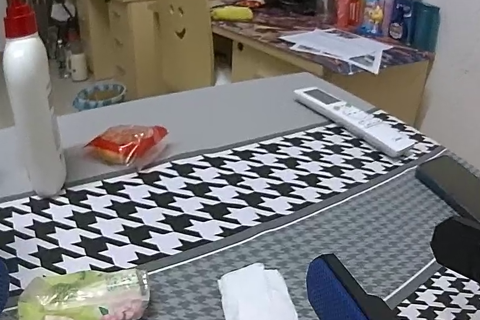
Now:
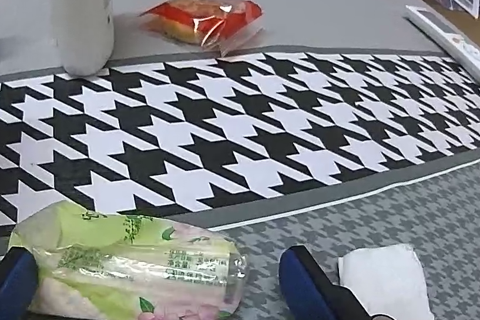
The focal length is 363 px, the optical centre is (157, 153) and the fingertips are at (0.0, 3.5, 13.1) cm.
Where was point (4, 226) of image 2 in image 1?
[14, 290]
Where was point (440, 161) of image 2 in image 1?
[308, 208]
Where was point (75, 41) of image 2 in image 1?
[40, 174]
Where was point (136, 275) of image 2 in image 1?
[90, 297]
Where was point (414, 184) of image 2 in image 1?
[282, 228]
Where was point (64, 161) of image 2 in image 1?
[45, 250]
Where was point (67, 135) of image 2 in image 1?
[44, 235]
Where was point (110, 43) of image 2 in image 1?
[64, 172]
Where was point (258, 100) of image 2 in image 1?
[165, 196]
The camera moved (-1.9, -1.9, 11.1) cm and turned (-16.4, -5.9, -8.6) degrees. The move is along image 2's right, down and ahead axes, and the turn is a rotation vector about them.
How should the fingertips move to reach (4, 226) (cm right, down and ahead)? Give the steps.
Match in image 1: (14, 290)
Lens distortion: too large to triangulate
Estimated depth ≈ 15.1 cm
Right of the camera ≈ -6.9 cm
Down from the camera ≈ 3.3 cm
From the fingertips = (right, down, depth) - fingertips = (-6.9, 3.3, 15.1) - (0.0, 3.5, 13.1) = (-6.9, -0.2, 2.0) cm
Between the fingers? no
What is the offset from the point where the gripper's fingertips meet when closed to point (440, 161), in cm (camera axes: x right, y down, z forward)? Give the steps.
Match in image 1: (308, 208)
Lens distortion: too large to triangulate
Estimated depth ≈ 18.1 cm
Right of the camera ≈ 18.2 cm
Down from the camera ≈ 0.5 cm
From the fingertips = (right, down, depth) - fingertips = (18.2, 0.5, 18.1) - (0.0, 3.5, 13.1) = (18.2, -3.0, 5.0) cm
Between the fingers? no
